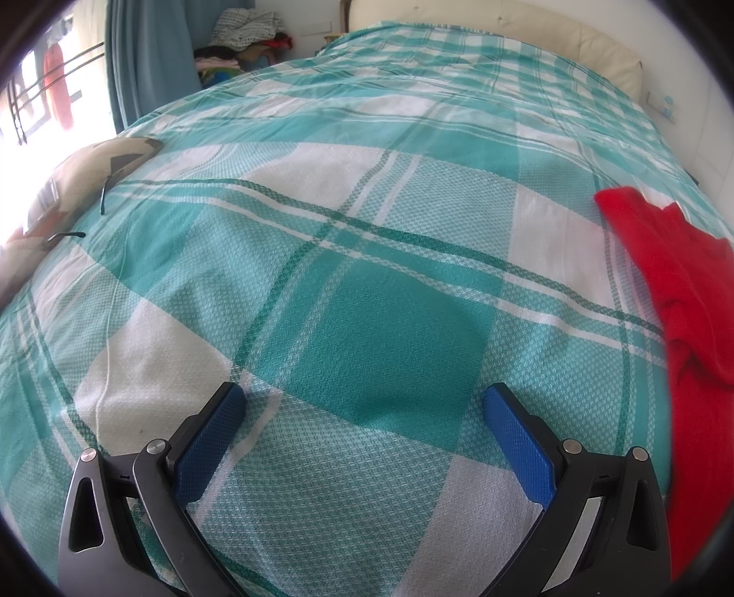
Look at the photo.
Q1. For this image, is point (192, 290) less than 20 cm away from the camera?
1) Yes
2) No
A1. 1

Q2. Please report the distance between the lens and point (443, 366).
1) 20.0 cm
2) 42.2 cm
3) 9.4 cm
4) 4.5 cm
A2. 3

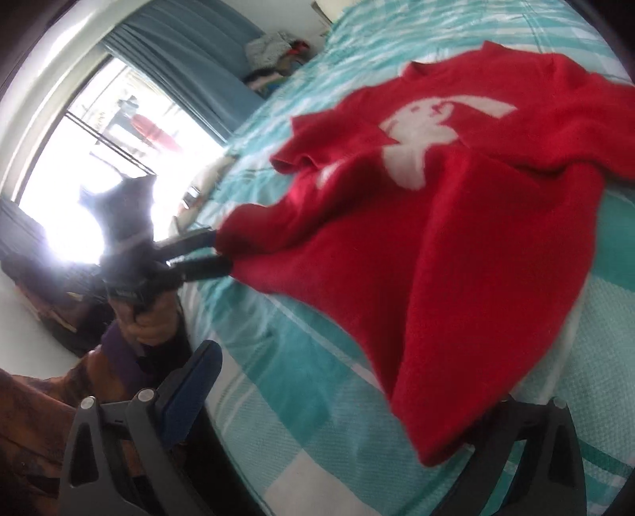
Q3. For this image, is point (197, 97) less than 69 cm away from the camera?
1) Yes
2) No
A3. 2

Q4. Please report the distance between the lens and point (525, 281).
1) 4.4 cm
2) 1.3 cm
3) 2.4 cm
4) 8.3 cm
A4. 4

